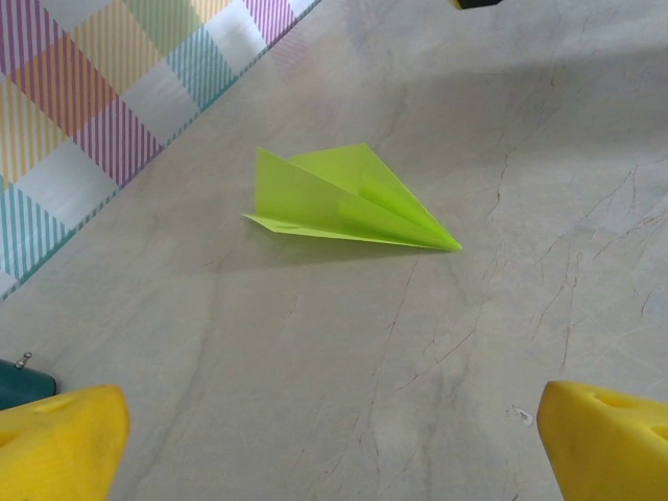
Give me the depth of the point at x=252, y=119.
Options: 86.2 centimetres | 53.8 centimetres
53.8 centimetres
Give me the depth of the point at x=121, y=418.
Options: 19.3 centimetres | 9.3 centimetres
9.3 centimetres
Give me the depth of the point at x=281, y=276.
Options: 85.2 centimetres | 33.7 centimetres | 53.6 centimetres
33.7 centimetres
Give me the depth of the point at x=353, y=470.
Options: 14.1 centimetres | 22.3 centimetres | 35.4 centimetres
22.3 centimetres
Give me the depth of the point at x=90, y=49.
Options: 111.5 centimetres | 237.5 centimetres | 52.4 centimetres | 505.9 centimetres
52.4 centimetres
